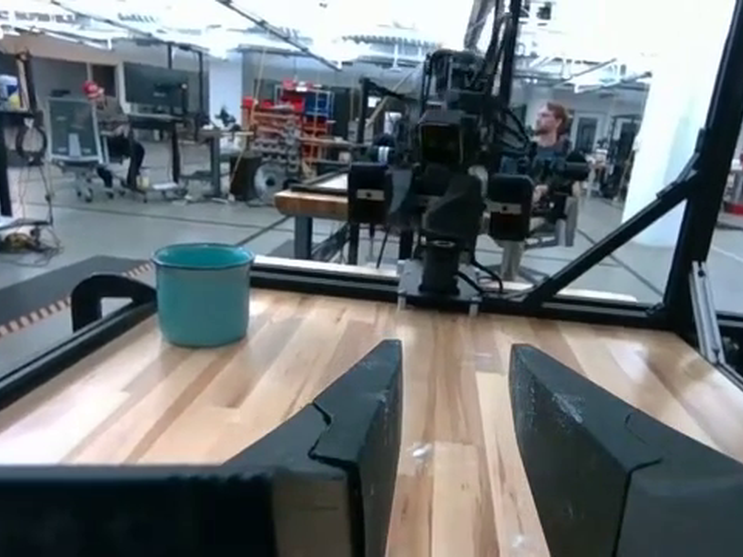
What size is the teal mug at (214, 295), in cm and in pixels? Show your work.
True size ≈ 9.6 cm
Endpoints: (157, 295), (248, 295)
Apparent size = 248 - 157 = 91 px
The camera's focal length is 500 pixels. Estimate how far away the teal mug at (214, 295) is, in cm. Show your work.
Distance from the camera = focal length × true size / apparent size = 500 × 9.6 / 91 = 52.7 cm
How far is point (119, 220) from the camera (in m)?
4.62
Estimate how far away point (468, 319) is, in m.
0.73
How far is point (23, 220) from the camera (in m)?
3.82
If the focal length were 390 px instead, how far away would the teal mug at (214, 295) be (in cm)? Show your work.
Distance from the camera = focal length × true size / apparent size = 390 × 9.6 / 91 = 41.1 cm
